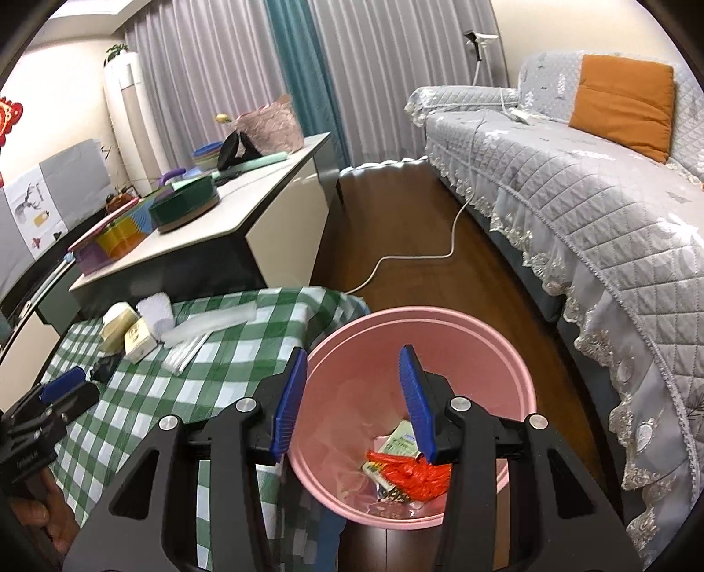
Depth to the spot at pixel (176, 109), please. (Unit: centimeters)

157.9

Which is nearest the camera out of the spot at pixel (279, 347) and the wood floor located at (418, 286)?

spot at pixel (279, 347)

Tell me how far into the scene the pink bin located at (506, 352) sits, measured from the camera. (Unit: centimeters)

24.7

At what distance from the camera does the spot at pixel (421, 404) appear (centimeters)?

7.9

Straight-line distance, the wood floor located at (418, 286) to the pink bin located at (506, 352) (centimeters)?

53.1

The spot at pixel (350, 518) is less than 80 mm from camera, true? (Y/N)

N

